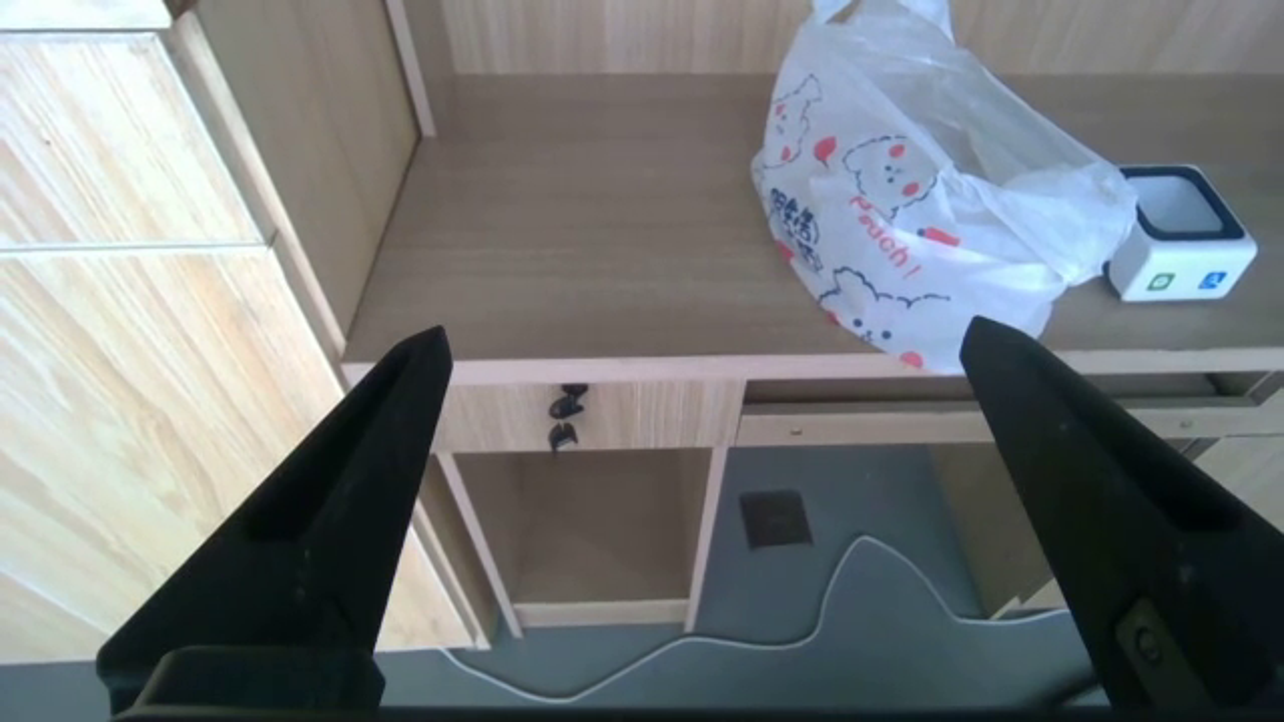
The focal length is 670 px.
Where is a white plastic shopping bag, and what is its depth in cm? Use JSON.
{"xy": [947, 209], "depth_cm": 42.5}
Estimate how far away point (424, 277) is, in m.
0.55
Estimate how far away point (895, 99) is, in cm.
62.7
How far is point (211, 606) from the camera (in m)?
0.07
